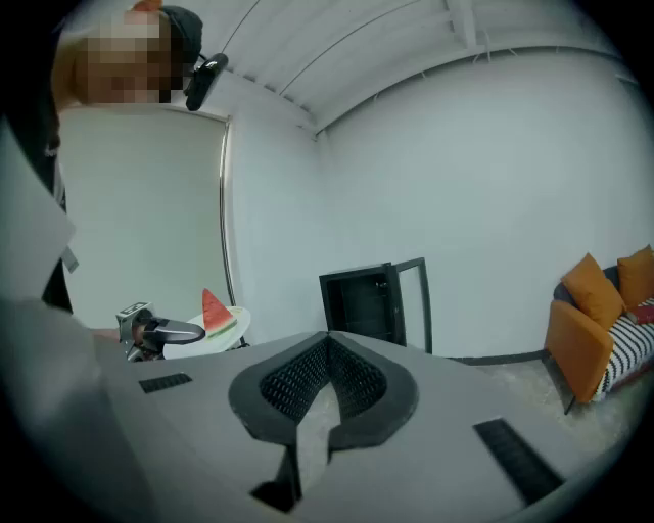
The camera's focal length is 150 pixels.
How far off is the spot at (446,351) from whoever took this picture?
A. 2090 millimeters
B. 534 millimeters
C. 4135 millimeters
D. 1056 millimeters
D
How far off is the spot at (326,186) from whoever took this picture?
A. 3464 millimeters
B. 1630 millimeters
B
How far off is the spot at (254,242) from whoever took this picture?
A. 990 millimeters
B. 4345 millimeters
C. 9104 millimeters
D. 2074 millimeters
A
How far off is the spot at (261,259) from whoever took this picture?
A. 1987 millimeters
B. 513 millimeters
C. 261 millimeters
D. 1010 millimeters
D
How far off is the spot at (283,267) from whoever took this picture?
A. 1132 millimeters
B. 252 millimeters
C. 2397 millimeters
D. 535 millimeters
A
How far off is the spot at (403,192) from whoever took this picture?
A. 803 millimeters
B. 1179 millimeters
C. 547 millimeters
B
